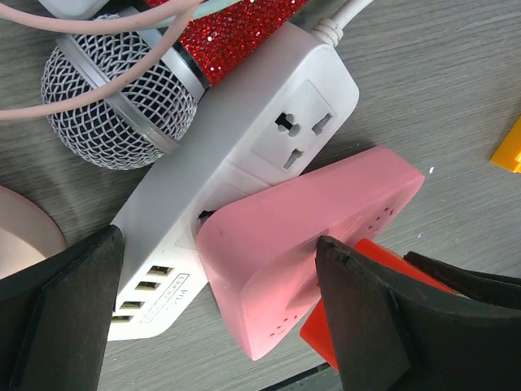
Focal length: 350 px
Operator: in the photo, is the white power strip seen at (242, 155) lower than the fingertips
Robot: nope
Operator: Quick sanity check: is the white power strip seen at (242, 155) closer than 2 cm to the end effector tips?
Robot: nope
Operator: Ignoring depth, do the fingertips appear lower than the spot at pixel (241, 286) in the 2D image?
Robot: nope
